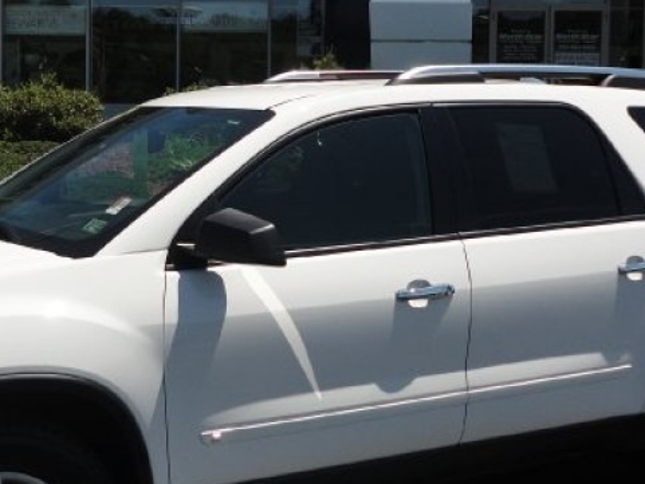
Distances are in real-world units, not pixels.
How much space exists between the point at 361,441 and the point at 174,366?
2.36 feet

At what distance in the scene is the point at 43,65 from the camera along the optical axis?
19170mm

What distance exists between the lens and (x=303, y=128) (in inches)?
147

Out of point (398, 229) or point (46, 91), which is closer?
point (398, 229)

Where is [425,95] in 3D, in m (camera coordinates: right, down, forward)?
(0.37, -0.53, 4.05)

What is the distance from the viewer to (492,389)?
153 inches

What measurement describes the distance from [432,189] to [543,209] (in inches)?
19.6

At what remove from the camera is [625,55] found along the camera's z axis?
20.1m

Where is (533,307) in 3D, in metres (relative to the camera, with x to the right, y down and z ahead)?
(0.72, 0.23, 3.96)

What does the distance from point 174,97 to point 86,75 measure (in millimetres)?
15319

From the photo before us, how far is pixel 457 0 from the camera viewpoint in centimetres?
1603

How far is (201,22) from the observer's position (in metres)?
19.1

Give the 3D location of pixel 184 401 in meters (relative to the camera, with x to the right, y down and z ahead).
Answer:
(-0.41, 0.47, 3.29)

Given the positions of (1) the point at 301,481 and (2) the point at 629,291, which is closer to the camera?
(1) the point at 301,481

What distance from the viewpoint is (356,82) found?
4.25 m

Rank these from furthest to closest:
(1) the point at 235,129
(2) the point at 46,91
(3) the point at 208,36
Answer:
1. (3) the point at 208,36
2. (2) the point at 46,91
3. (1) the point at 235,129

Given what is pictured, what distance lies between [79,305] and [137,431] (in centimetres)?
40

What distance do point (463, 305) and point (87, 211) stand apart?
130cm

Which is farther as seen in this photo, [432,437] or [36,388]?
[432,437]

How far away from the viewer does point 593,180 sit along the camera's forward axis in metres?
4.34

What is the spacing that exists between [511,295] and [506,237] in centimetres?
21

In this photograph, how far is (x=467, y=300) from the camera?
3.81m

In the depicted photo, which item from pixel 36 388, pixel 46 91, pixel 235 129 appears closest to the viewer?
pixel 36 388
